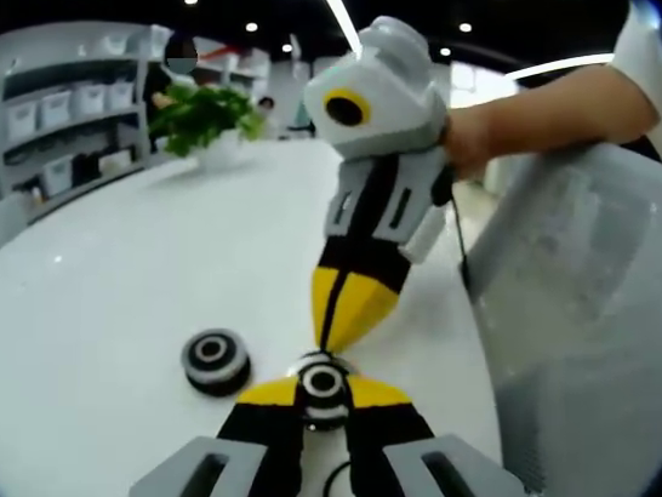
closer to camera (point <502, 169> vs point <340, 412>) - Point <340, 412>
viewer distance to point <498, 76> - 358.5 centimetres
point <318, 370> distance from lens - 12.6 centimetres
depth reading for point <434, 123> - 12.6 centimetres
